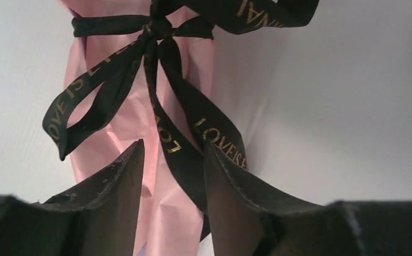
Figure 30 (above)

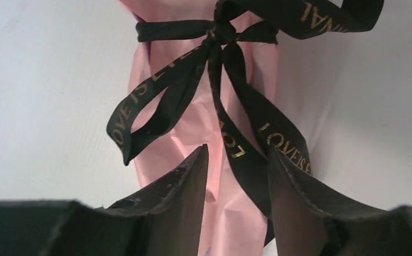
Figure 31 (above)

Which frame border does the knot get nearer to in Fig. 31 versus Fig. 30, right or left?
right

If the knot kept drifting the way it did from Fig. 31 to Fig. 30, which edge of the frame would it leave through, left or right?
left

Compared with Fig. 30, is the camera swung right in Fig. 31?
no

